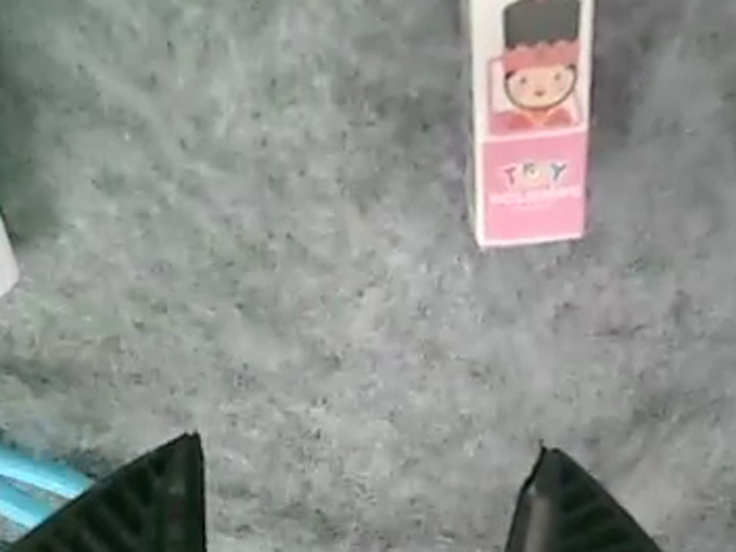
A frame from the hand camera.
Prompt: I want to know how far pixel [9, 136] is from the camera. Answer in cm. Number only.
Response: 15.0

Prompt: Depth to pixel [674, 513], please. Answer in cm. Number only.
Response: 18.9

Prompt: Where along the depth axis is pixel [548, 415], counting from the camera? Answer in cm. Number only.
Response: 17.8

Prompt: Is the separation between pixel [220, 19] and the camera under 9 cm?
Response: No

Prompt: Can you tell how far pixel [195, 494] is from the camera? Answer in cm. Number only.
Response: 11.8

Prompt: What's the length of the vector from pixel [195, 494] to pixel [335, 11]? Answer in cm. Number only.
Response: 7.5

